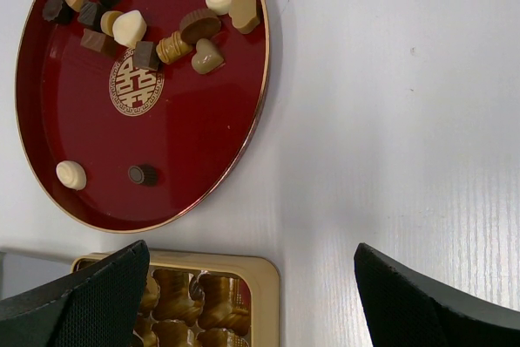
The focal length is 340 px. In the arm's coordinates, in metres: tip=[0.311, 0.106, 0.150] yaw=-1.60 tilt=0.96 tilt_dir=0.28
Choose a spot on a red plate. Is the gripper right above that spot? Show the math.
Red plate: pixel (178, 121)
Going straight down, the gripper lands at: (320, 235)
Gap right in the image ≈ -0.132 m
Gap up in the image ≈ 0.103 m
Image right, in the arm's axes = (cos(yaw), sin(yaw)) = (cos(-1.60), sin(-1.60)) = (-0.029, -1.000)
Image up, in the arm's axes = (-sin(yaw), cos(yaw)) = (1.000, -0.029)
Move = gap right * image right + gap up * image up = -0.132 * (-0.029, -1.000) + 0.103 * (1.000, -0.029) = (0.107, 0.129) m
Target = tip + move = (0.311, 0.106) + (0.107, 0.129) = (0.418, 0.235) m
Distance to move = sqrt(0.107^2 + 0.129^2) = 0.168 m
Lined up (within 0.02 m)? 0.168 >= 0.02, so no
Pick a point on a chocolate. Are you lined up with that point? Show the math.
Chocolate: pixel (201, 23)
Going straight down, the gripper lands at: (320, 235)
Gap right in the image ≈ -0.097 m
Gap up in the image ≈ 0.179 m
Image right, in the arm's axes = (cos(yaw), sin(yaw)) = (cos(-1.60), sin(-1.60)) = (-0.029, -1.000)
Image up, in the arm's axes = (-sin(yaw), cos(yaw)) = (1.000, -0.029)
Move = gap right * image right + gap up * image up = -0.097 * (-0.029, -1.000) + 0.179 * (1.000, -0.029) = (0.182, 0.092) m
Target = tip + move = (0.311, 0.106) + (0.182, 0.092) = (0.493, 0.198) m
Distance to move = sqrt(0.182^2 + 0.092^2) = 0.204 m
Lined up (within 0.02 m)? 0.204 >= 0.02, so no
